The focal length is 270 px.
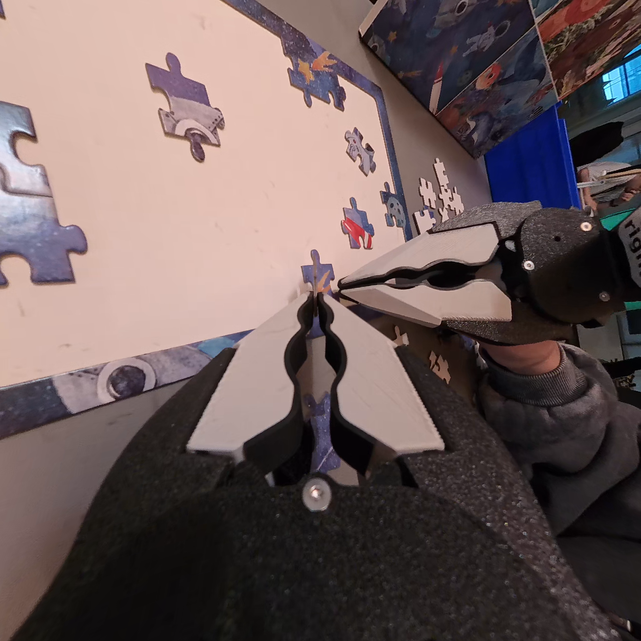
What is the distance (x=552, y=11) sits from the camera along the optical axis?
264 millimetres

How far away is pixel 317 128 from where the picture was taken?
19.7cm

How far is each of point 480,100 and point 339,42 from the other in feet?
0.732

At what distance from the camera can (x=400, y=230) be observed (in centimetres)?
25.7

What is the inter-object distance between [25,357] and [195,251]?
0.231 feet

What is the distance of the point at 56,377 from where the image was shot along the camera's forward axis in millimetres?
92

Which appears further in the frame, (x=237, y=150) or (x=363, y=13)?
(x=363, y=13)

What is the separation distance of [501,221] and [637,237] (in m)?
0.062

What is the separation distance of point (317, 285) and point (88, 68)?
0.138 m

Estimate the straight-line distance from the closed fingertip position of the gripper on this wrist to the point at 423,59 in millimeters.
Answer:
305

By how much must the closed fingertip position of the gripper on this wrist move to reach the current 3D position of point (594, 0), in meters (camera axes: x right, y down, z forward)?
(0.268, -0.299, 0.111)

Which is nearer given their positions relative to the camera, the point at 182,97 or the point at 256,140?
the point at 182,97

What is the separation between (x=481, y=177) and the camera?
1.521ft

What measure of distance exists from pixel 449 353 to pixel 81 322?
307mm

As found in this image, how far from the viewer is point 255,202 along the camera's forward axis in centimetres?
15.3

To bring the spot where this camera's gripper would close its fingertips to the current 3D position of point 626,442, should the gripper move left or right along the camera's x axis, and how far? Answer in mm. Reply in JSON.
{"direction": "right", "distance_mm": 325}

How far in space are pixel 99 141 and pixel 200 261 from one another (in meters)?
0.058

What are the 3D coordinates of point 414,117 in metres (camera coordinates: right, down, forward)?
(0.108, -0.234, 0.311)

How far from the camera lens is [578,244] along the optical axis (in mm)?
160

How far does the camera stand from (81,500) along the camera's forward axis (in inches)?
3.63

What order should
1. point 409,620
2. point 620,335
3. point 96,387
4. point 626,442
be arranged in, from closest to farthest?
1. point 409,620
2. point 96,387
3. point 626,442
4. point 620,335

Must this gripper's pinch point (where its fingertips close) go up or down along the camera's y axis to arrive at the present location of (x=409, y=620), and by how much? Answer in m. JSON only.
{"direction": "down", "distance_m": 0.057}

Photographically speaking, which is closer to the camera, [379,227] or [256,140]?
[256,140]

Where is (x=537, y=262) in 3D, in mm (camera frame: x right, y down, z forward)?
(129, -34, 160)

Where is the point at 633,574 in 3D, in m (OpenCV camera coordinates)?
(0.293, 0.238, 0.251)

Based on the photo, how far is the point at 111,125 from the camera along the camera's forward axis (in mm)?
111

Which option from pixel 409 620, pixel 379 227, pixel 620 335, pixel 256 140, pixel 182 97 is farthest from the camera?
pixel 620 335
